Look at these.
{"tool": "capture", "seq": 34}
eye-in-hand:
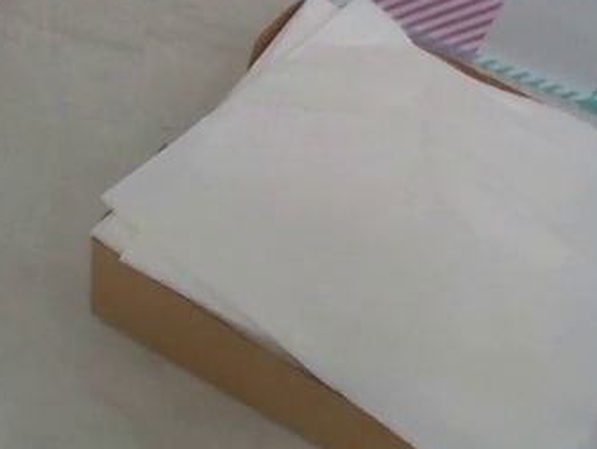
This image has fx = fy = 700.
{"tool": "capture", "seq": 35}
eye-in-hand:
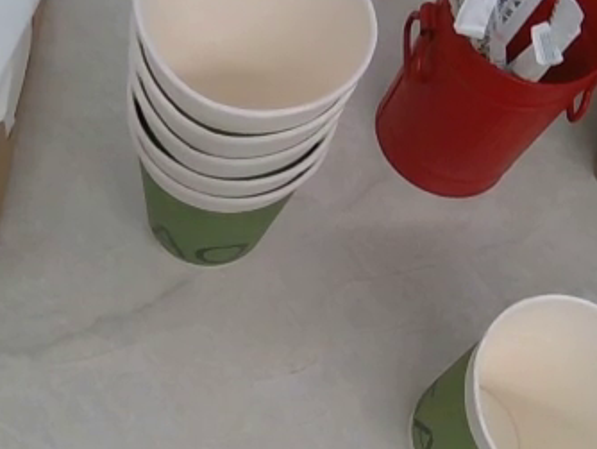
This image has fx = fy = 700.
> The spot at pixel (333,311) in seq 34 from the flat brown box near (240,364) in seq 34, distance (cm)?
About 4.3 cm.
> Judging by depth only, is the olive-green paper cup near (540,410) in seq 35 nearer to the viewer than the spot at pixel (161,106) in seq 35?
no
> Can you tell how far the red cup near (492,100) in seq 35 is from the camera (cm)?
36.1 cm or so.
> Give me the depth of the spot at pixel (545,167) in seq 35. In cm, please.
It's roughly 47.3 cm from the lens.
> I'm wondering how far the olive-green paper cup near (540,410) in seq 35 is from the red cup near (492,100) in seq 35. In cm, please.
16.5 cm or so.
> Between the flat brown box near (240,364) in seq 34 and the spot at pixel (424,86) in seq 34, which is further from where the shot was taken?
Looks like the spot at pixel (424,86) in seq 34.
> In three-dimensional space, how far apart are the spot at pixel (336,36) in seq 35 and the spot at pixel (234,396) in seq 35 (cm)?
Best guess: 18.9 cm.
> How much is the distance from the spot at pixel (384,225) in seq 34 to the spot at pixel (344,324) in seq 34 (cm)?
Best guess: 5.3 cm.
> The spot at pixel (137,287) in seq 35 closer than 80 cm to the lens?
yes
